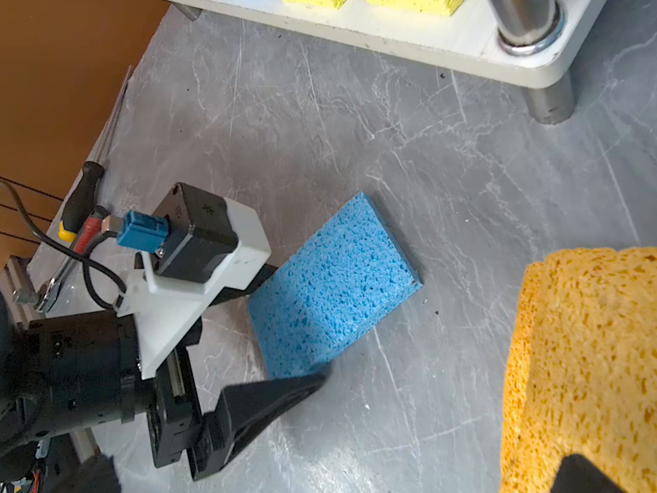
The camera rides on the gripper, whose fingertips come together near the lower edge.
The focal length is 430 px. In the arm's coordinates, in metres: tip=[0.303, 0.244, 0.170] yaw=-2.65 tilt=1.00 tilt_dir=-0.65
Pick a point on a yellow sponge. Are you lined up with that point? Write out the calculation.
Yellow sponge: pixel (614, 345)
Going straight down, the gripper lands at: (507, 448)
Error right in the picture ≈ 0.056 m
Error up in the picture ≈ 0.033 m
Picture right, in the arm's axes = (cos(yaw), sin(yaw)) = (cos(-2.65), sin(-2.65)) = (-0.882, -0.472)
Picture up, in the arm's axes = (-sin(yaw), cos(yaw)) = (0.472, -0.882)
Move = error right × picture right + error up × picture up = 0.056 × (-0.882, -0.472) + 0.033 × (0.472, -0.882) = (-0.034, -0.056) m
Goal = tip + move = (0.303, 0.244) + (-0.034, -0.056) = (0.269, 0.188) m
Distance to move = √((-0.034)² + (-0.056)²) = 0.066 m
Lined up (within 0.02 m)? 0.066 ≥ 0.02, so no
